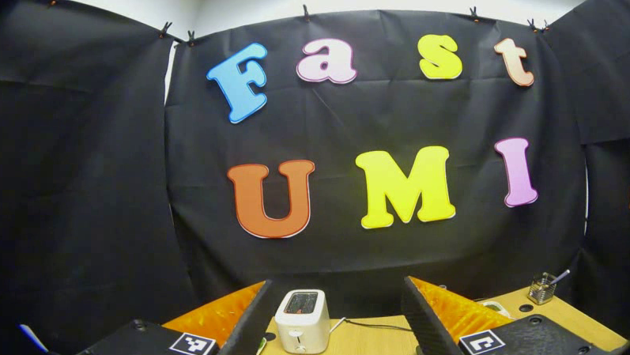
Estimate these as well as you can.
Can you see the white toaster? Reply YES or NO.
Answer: YES
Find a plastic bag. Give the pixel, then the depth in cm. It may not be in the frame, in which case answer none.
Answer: none
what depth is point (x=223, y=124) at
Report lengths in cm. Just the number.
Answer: 85.6
